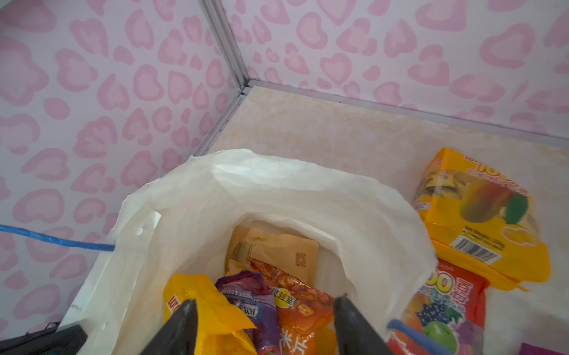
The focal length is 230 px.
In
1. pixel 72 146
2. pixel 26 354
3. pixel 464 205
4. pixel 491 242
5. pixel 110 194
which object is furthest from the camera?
pixel 110 194

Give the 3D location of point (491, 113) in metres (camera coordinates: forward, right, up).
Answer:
(0.458, 0.369, 0.108)

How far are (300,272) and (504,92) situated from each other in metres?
0.43

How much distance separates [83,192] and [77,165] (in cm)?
5.6

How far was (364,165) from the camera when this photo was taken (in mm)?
469

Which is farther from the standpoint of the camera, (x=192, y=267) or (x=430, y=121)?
(x=430, y=121)

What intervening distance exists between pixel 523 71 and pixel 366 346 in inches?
19.65

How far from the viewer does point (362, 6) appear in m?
0.41

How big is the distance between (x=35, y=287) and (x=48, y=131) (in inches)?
11.60

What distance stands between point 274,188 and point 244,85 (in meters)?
0.56

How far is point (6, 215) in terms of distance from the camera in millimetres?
348

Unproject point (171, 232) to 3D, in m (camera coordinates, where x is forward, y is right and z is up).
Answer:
(0.254, -0.130, -0.059)

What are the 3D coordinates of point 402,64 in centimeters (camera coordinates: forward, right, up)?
(46.2, 21.8, 19.8)

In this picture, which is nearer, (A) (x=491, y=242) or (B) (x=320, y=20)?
(A) (x=491, y=242)

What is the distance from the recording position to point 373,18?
16.57 inches

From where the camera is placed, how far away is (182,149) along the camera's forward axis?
0.62 meters

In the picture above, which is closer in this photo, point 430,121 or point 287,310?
point 287,310

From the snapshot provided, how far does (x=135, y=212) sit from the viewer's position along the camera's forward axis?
0.637 feet

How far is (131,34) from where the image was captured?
1.406 feet

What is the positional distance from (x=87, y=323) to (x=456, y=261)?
41.7 centimetres

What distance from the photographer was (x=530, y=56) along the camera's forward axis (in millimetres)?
369

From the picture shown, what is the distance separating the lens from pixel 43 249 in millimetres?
405

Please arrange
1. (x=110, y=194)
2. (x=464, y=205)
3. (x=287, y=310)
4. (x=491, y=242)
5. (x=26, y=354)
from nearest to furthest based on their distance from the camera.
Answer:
(x=26, y=354) → (x=287, y=310) → (x=491, y=242) → (x=464, y=205) → (x=110, y=194)
